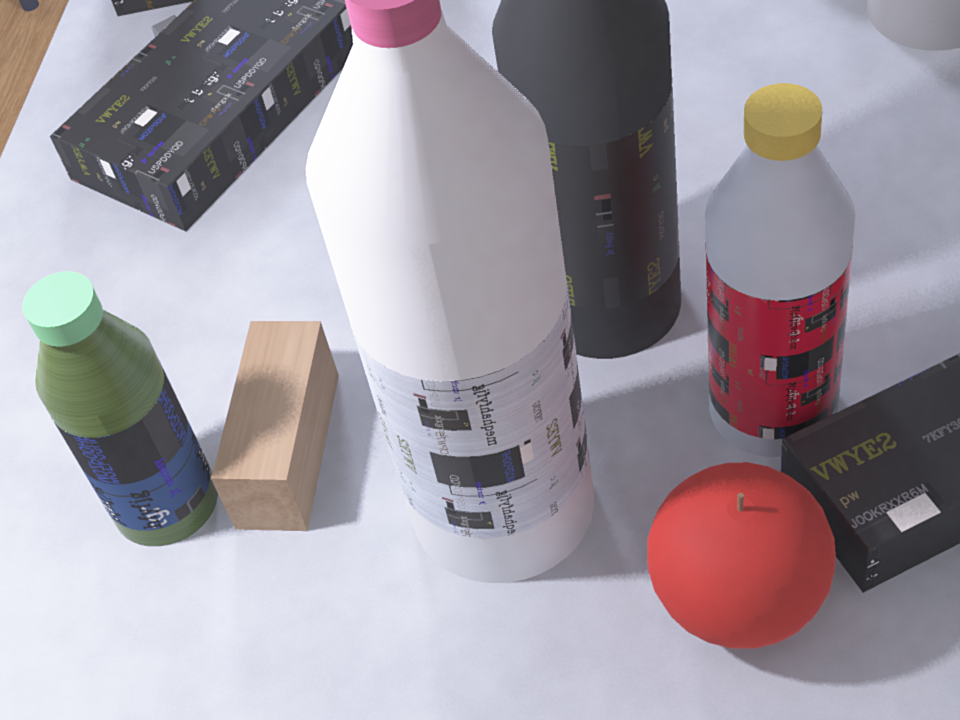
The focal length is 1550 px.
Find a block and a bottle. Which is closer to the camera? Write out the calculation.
Block: pixel (276, 426), depth ≈ 72.6 cm
Bottle: pixel (456, 291), depth ≈ 54.9 cm
Depths: 54.9 < 72.6
Closer to the camera: bottle
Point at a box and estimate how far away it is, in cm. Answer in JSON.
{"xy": [203, 102], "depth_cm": 88.6}
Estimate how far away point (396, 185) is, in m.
0.521
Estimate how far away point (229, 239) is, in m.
0.869
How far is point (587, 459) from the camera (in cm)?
69.7
